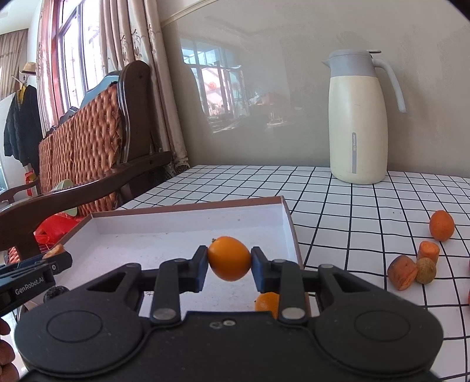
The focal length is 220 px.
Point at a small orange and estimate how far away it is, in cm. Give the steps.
Pixel: (229, 257)
Endpoints: (214, 272), (243, 244)
Span in the image = √((243 - 214)² + (272 - 244)²) = 40 px
True span ≈ 2.4 cm
Distance from the camera = focal length × true span / span in the image = 220 × 2.4 / 40 = 13.2 cm
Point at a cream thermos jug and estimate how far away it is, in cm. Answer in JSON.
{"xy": [356, 104], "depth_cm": 32.9}
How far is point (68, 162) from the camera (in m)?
0.884
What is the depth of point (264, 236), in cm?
28.3
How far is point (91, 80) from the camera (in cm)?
111.6
